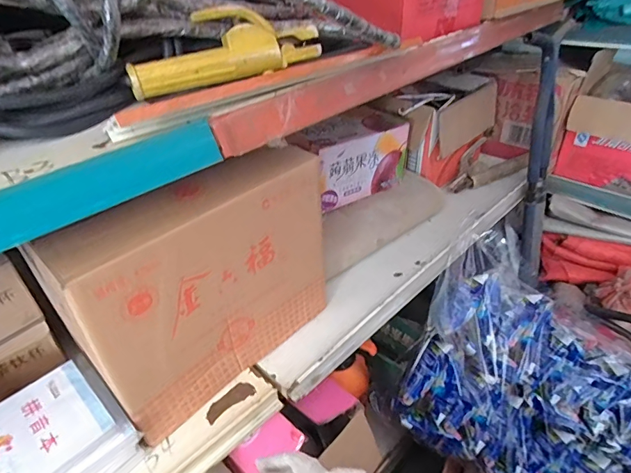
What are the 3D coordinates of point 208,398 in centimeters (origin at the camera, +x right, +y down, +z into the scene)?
(-14.8, 22.3, 56.5)

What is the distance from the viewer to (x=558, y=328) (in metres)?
0.763

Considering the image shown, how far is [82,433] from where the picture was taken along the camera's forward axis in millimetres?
453

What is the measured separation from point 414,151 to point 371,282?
357 mm

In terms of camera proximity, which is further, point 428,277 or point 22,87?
point 428,277

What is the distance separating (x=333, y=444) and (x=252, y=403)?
228 millimetres

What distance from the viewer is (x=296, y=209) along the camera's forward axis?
559 mm

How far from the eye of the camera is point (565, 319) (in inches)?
30.30

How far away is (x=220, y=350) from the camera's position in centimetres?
56.4

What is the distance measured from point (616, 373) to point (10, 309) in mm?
966

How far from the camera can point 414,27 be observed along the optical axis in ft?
2.023

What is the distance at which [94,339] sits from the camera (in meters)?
0.402

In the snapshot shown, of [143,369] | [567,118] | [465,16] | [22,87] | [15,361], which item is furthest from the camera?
[567,118]

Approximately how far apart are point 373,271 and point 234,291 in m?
0.338

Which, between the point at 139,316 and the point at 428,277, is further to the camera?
the point at 428,277

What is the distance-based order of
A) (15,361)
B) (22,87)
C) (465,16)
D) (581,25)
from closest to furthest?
(22,87), (15,361), (465,16), (581,25)

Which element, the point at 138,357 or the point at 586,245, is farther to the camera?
the point at 586,245

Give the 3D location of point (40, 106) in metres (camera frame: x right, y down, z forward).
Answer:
(-0.270, -0.128, 0.403)

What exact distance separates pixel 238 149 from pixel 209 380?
329 mm

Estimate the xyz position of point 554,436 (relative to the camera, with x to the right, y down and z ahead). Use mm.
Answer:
(442, 371, 769)

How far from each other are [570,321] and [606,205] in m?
0.521

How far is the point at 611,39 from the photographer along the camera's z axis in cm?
96.8

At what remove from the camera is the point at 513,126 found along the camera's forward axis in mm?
1142
